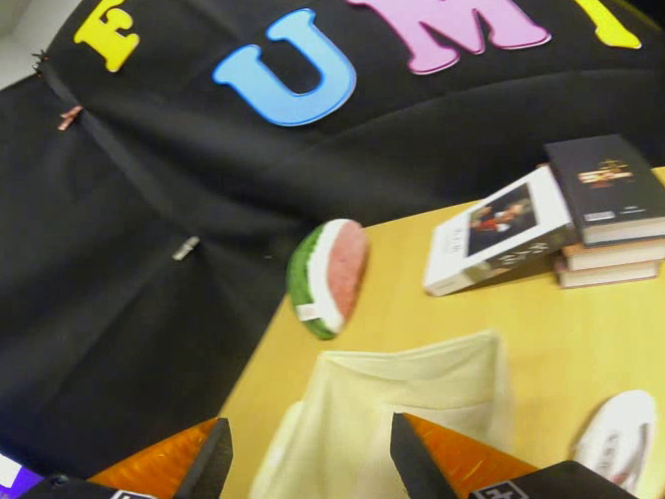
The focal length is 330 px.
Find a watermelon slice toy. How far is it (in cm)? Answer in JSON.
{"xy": [329, 276], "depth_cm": 58.1}
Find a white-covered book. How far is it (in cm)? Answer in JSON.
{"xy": [496, 231], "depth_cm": 43.4}
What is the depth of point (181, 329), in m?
0.82
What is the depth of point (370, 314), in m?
0.61
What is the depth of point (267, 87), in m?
0.62
